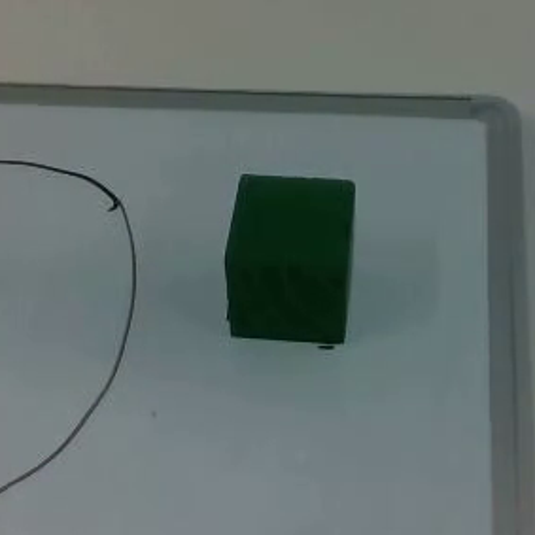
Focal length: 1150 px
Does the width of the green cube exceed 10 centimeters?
no
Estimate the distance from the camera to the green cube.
46.0 centimeters.
